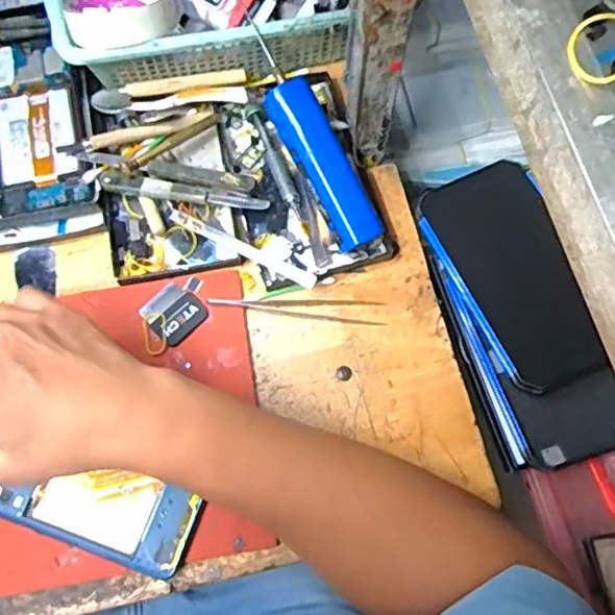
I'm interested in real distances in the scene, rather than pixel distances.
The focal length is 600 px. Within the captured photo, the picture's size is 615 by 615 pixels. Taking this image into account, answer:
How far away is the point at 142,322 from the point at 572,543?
1.147 feet

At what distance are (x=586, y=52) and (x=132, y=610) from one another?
0.545 meters

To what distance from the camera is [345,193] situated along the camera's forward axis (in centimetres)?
44.3

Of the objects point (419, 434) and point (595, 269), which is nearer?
point (595, 269)

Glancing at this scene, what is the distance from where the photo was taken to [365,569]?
323 millimetres

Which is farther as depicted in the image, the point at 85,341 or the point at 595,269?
the point at 85,341

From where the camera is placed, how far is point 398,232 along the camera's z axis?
477 mm

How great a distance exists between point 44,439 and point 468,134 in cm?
48.7

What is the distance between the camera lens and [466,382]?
0.448 m

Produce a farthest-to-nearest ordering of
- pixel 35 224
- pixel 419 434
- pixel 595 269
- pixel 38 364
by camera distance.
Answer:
pixel 35 224
pixel 419 434
pixel 38 364
pixel 595 269

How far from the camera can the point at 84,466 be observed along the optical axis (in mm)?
313

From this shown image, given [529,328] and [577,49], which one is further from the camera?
[529,328]

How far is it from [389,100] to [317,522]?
0.305 meters

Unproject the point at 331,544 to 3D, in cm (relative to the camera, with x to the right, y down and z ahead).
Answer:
(1.3, 13.0, 32.6)

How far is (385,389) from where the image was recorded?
0.435 metres

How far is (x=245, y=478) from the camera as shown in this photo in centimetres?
32.5

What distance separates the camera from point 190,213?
1.565 ft

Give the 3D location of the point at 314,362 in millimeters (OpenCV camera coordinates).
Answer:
(5, 41, 442)

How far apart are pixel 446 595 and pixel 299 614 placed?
245 millimetres

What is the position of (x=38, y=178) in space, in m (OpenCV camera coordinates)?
(-0.208, -0.099, 0.460)

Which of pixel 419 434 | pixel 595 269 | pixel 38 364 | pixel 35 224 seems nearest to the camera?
pixel 595 269

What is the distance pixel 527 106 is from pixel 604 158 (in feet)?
0.157

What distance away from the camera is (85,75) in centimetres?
48.7
